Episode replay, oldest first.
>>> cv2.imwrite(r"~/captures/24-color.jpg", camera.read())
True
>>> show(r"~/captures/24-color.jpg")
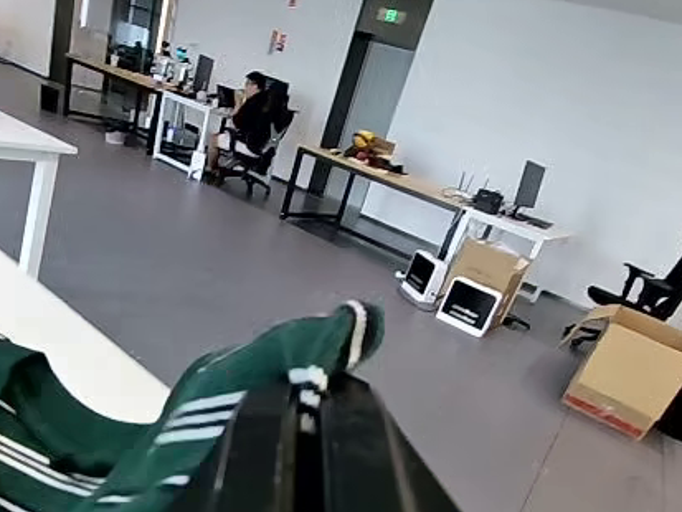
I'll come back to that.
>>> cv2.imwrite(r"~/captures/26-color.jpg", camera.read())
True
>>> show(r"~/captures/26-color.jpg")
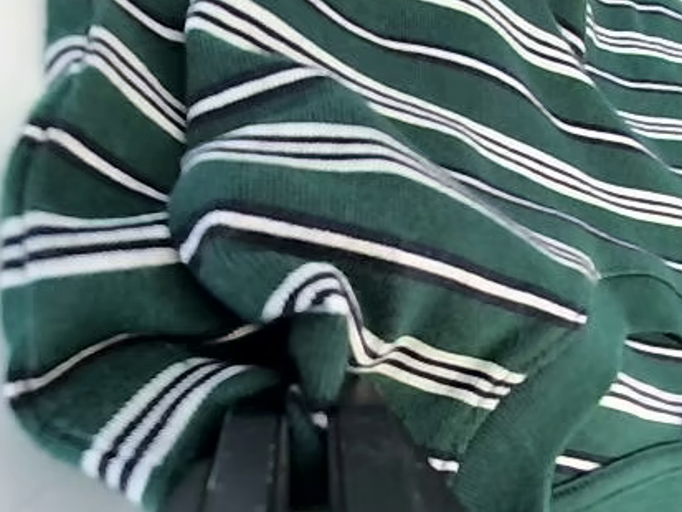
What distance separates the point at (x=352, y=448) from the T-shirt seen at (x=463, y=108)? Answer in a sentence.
The segment joining the point at (x=352, y=448) and the T-shirt seen at (x=463, y=108) has a length of 12.8 cm.
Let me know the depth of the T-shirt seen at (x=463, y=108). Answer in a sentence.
In camera coordinates, the T-shirt seen at (x=463, y=108) has a depth of 16.6 cm.
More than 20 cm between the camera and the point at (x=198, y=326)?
nope
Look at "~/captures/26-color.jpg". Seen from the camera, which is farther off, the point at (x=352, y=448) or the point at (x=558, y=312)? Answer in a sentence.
Ranking the point at (x=352, y=448) and the point at (x=558, y=312) by depth, the farther comes out as the point at (x=558, y=312).
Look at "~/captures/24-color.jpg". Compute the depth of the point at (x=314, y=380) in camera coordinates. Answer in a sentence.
Looking through the camera, the point at (x=314, y=380) is about 8.3 cm away.
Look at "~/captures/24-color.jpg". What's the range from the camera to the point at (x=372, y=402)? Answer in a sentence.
From where the picture was taken, the point at (x=372, y=402) is about 7.9 cm away.
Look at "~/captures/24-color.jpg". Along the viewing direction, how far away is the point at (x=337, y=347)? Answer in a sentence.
The scene depth at the point at (x=337, y=347) is 9.1 cm.
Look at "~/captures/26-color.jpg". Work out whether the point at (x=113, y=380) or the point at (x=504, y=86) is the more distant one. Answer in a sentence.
Comparing the point at (x=504, y=86) and the point at (x=113, y=380), the more distant object is the point at (x=504, y=86).
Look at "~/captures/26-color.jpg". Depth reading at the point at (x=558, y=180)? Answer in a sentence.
In camera coordinates, the point at (x=558, y=180) has a depth of 17.5 cm.
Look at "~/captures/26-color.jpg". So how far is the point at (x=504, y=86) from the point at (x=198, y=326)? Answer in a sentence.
A string stretched from the point at (x=504, y=86) to the point at (x=198, y=326) would measure 13.1 cm.
